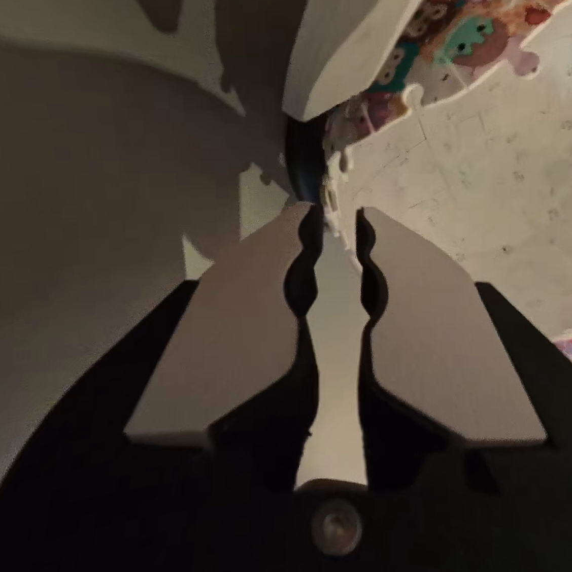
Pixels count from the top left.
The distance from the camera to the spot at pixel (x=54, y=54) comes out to 113mm.
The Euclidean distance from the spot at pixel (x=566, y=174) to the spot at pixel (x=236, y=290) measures 117mm.
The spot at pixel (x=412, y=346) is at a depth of 77mm.
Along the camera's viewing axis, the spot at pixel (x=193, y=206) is 153mm out.
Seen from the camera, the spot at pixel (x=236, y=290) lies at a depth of 93mm.
